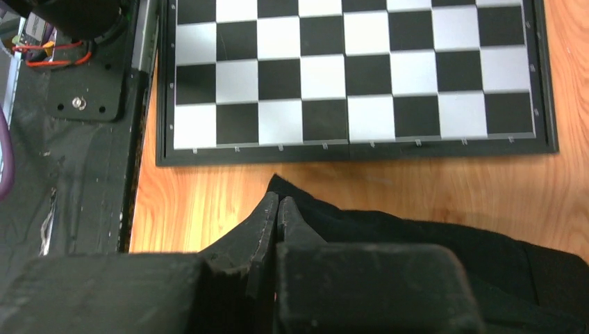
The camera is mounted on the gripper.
Relative to the camera, the chessboard located at (347, 76) sits at a depth of 0.24 meters.
Between point (319, 112) and the chessboard located at (347, 76), the distance is 0.04 meters.
Point (121, 118) lies at roughly 0.27 meters from the camera.
The camera sees the underwear located at (479, 254) at a depth of 0.23 meters.
Looking through the camera, point (502, 298) is about 0.23 meters away.
Point (319, 112) is at a depth of 0.24 meters.
Point (88, 115) appears at a camera distance of 0.27 meters.
